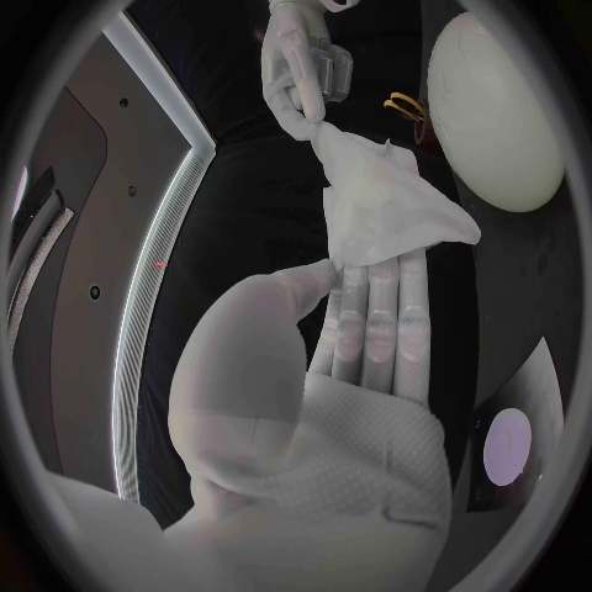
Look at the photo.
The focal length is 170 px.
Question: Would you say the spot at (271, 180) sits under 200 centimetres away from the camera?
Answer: Yes.

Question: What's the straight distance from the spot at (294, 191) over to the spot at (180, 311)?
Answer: 89.9 centimetres.

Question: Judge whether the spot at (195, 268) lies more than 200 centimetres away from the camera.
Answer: No.

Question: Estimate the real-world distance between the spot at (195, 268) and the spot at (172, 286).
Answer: 27.0 centimetres.

